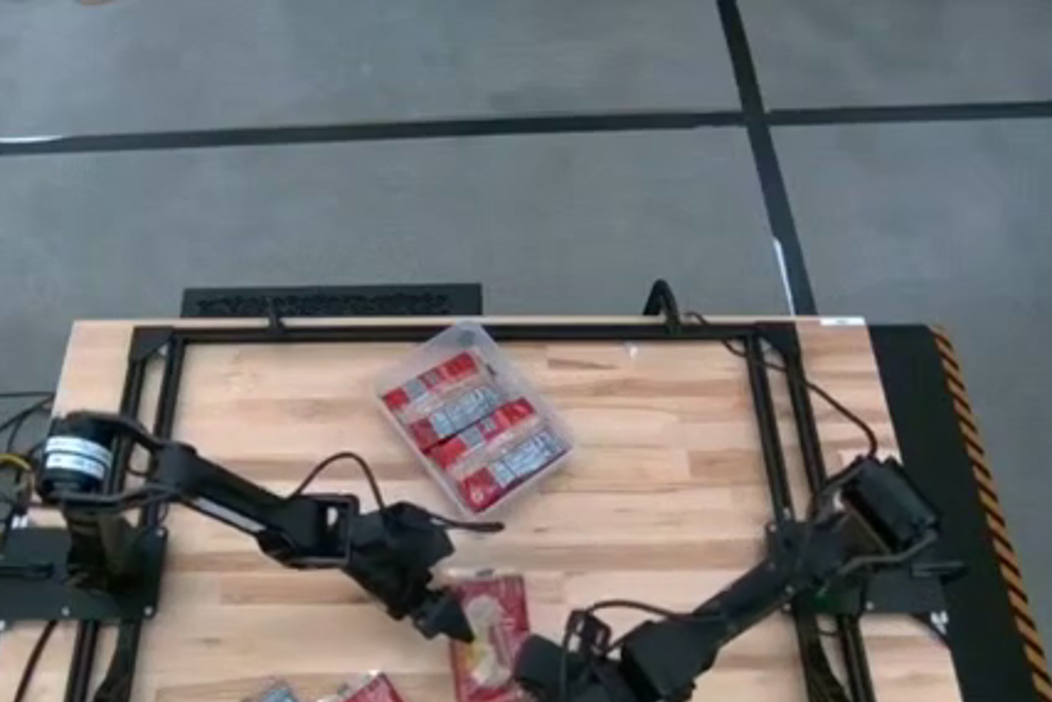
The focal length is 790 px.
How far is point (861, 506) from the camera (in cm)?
67.6
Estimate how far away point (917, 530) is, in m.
0.647
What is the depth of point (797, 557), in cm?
65.9
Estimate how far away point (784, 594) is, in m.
0.667
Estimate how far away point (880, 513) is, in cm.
66.4
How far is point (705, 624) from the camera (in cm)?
71.0
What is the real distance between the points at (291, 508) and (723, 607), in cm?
43.9
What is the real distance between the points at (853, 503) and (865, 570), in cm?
5.8
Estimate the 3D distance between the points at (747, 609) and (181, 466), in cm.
52.0
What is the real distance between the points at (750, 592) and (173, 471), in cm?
52.3
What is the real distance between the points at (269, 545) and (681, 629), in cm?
42.3
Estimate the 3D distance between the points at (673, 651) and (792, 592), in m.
0.123
